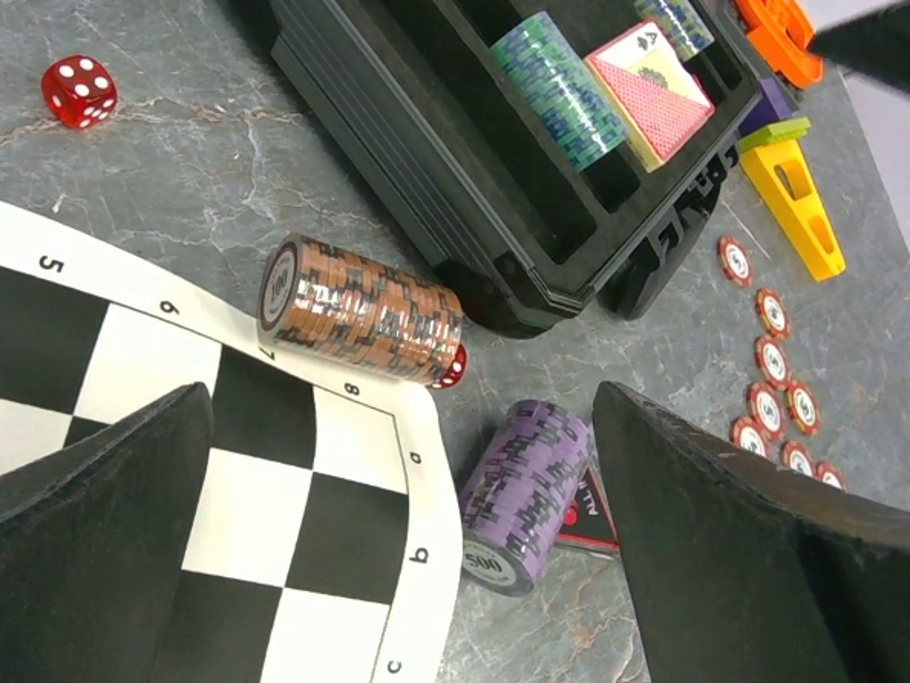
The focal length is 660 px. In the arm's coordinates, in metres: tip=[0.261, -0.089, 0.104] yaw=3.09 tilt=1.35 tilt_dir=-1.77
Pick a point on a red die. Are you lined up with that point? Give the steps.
Red die: pixel (77, 86)
Where the gripper would land if lowered vertically: (263, 464)
Error right in the image ≈ -0.077 m
Error up in the image ≈ 0.113 m
Image right, in the arm's axes = (cos(yaw), sin(yaw)) = (cos(3.09), sin(3.09)) = (-0.999, 0.052)
Image up, in the arm's axes = (-sin(yaw), cos(yaw)) = (-0.052, -0.999)
Move = error right · image right + error up · image up = -0.077 · (-0.999, 0.052) + 0.113 · (-0.052, -0.999) = (0.071, -0.117) m
New position = tip + move = (0.261, -0.089) + (0.071, -0.117) = (0.332, -0.206) m
Distance to move = √(0.071² + (-0.117)²) = 0.137 m
Lined up (within 0.02 m)? 0.137 ≥ 0.02, so no
